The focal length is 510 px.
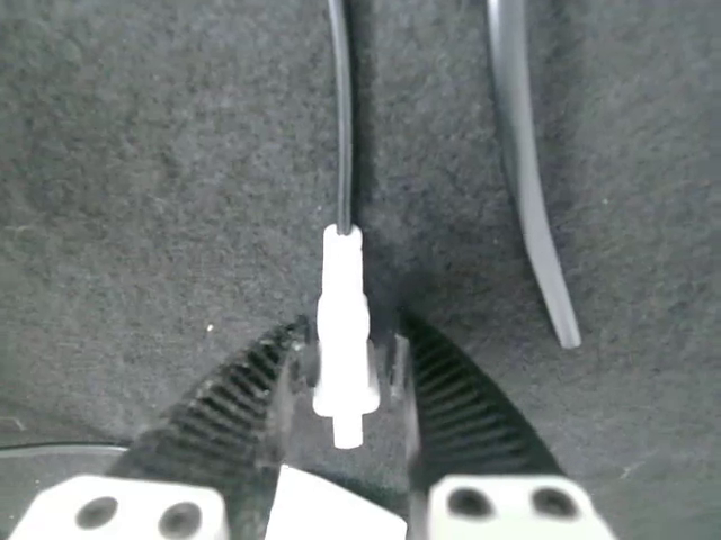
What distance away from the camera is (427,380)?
0.339ft

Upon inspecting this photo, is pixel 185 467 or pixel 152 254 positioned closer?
pixel 185 467

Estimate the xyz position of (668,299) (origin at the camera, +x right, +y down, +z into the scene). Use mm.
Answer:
(69, 8, 112)

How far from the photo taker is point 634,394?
0.131m

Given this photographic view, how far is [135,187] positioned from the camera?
0.355 feet

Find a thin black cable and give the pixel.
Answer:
(344, 113)

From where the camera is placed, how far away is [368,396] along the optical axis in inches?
4.61

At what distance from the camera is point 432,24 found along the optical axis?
8.4cm

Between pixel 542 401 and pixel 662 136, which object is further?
pixel 542 401

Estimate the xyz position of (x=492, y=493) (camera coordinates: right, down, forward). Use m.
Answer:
(0.021, 0.035, 0.078)

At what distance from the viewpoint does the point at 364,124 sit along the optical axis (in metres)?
0.095

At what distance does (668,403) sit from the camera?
13.2 centimetres

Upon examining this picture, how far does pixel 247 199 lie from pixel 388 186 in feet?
0.098

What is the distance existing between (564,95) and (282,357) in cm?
7.6

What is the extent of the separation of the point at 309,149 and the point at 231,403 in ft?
0.168

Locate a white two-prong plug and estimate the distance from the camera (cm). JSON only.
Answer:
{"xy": [341, 338], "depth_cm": 11.2}

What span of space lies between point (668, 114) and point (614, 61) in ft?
0.047

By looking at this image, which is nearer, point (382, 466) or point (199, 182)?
point (199, 182)

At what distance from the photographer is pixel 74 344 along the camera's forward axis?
0.141 metres
